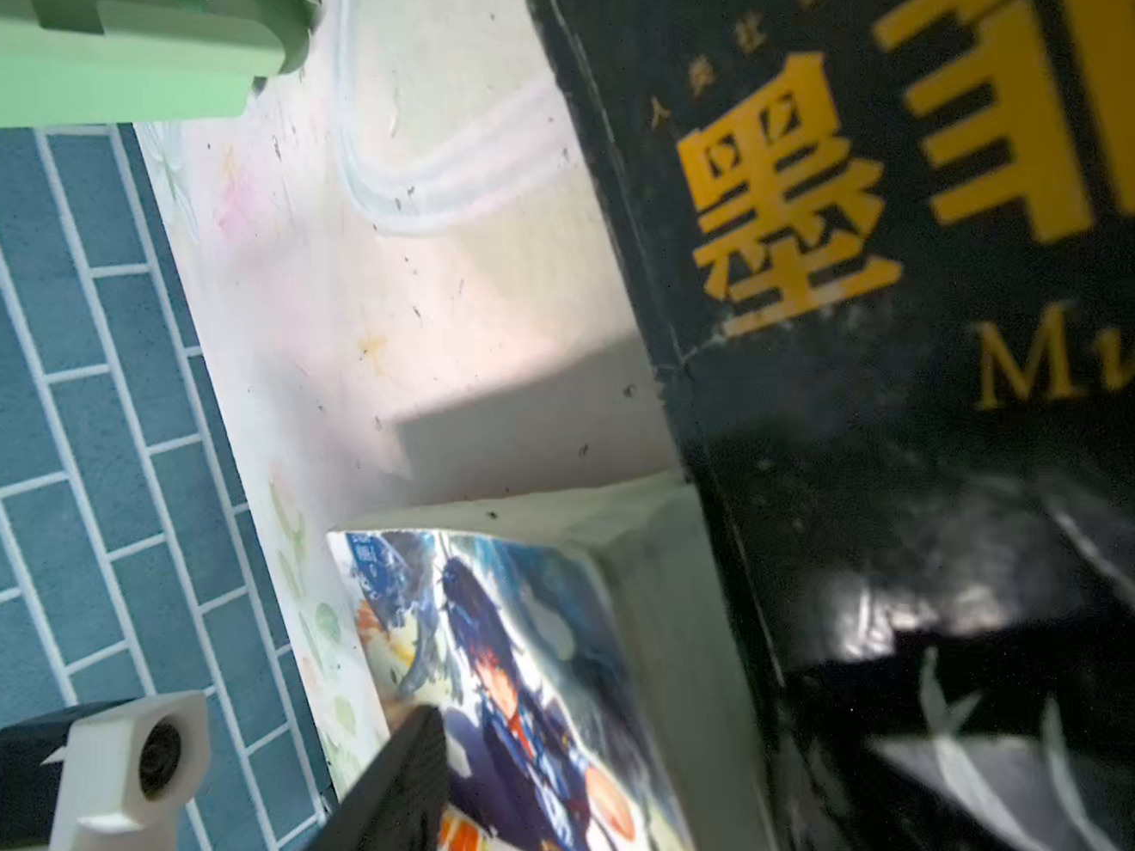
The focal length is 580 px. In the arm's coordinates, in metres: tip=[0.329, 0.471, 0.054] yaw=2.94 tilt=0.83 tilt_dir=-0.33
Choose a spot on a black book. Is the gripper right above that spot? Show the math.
Black book: at (994, 120)
Where the gripper would land: (591, 732)
Error right in the picture: about 0.033 m
Error up in the picture: about 0.084 m
Picture right, in the arm's axes = (cos(yaw), sin(yaw)) = (cos(2.94), sin(2.94)) = (-0.980, 0.200)
Picture up, in the arm's axes = (-sin(yaw), cos(yaw)) = (-0.200, -0.980)
Move = error right * picture right + error up * picture up = 0.033 * (-0.980, 0.200) + 0.084 * (-0.200, -0.980) = (-0.049, -0.076) m
Target = tip + move = (0.329, 0.471) + (-0.049, -0.076) = (0.280, 0.395) m
Distance to move = sqrt((-0.049)^2 + (-0.076)^2) = 0.090 m
Lined up (within 0.02 m)? 0.090 >= 0.02, so no
